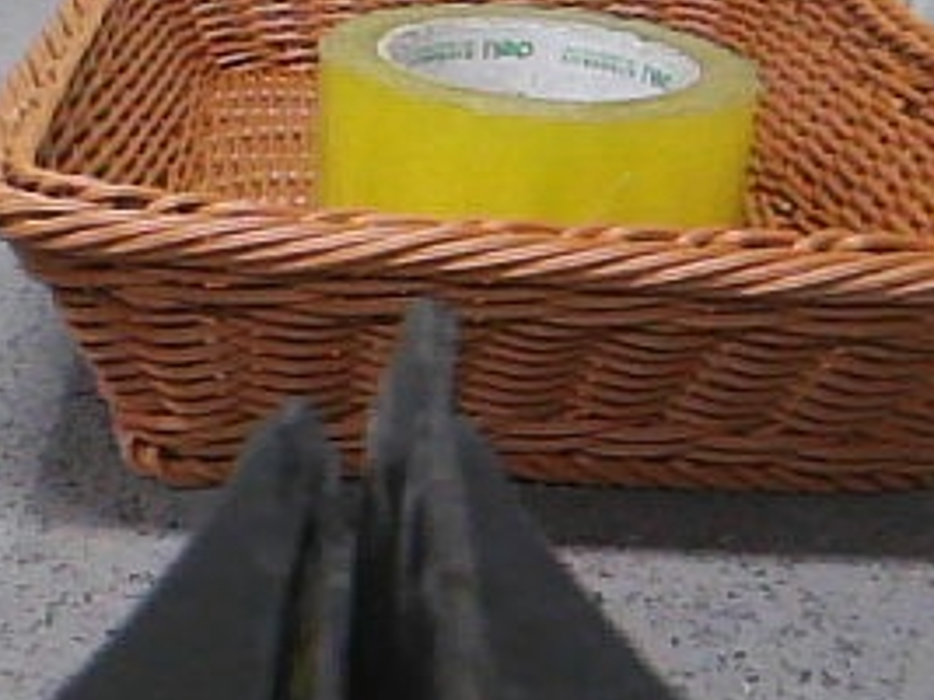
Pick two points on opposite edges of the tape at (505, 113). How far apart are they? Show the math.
Physical size ≈ 10.5 cm
Edges: (320, 102), (753, 126)
Apparent size = √((753 - 320)² + (126 - 102)²) = 434 px
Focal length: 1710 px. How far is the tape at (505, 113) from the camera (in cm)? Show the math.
Depth = focal length · physical size / apparent size = 1710 · 10.5 / 434 = 41.4 cm
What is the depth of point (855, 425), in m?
0.342
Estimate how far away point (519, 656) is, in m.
0.084
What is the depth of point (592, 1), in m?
0.621
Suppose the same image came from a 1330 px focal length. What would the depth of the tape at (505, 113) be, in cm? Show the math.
Depth = focal length · physical size / apparent size = 1330 · 10.5 / 434 = 32.2 cm
